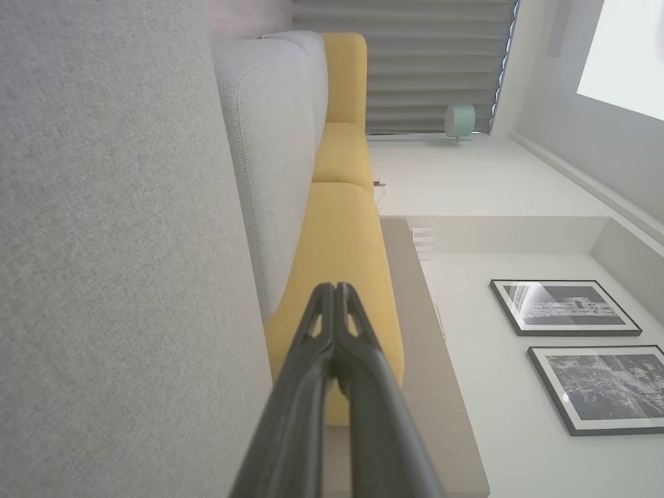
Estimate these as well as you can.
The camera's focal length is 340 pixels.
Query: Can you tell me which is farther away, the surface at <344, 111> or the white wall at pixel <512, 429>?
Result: The surface at <344, 111> is more distant.
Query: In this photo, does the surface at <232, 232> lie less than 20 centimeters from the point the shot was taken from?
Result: Nope.
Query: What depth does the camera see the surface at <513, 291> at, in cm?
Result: Depth: 186.8 centimeters.
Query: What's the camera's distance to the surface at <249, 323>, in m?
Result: Depth: 0.439 meters.
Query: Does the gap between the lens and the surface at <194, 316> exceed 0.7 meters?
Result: Nope.
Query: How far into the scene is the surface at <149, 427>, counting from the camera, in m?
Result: Estimated at 0.213 meters.
